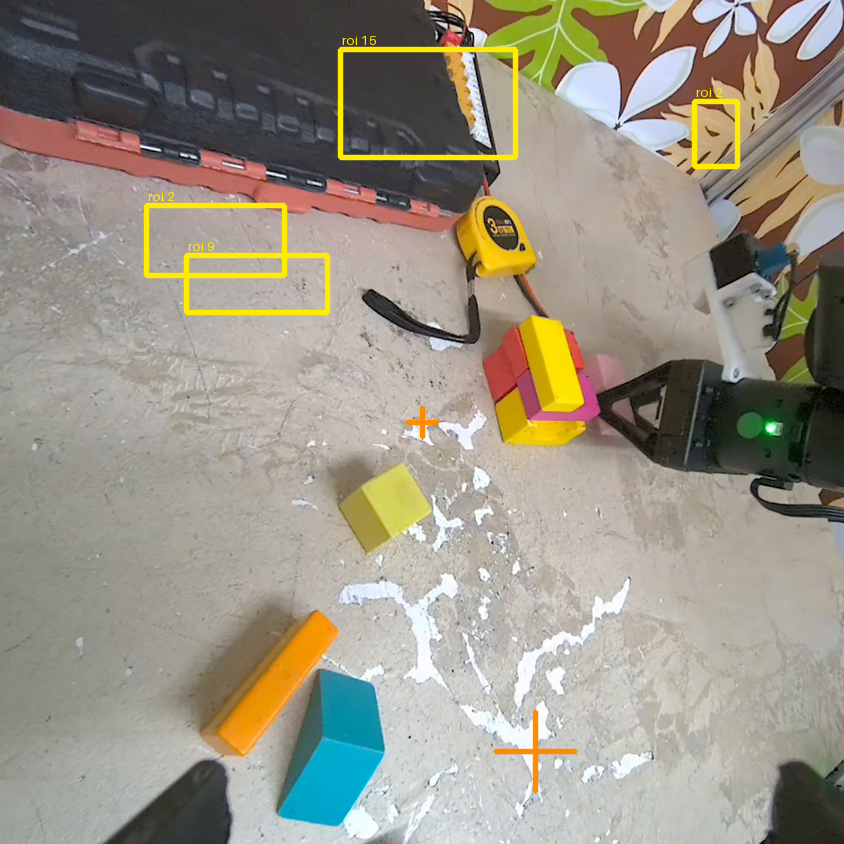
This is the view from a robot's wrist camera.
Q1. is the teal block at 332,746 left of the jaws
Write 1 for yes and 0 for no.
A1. 1

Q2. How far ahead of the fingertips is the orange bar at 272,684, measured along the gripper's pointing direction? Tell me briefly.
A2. That'd be 10.4cm.

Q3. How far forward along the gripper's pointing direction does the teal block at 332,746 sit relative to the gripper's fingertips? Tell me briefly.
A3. Roughly 9.9cm ahead of the tips.

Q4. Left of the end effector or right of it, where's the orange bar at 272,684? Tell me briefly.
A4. Looks like left.

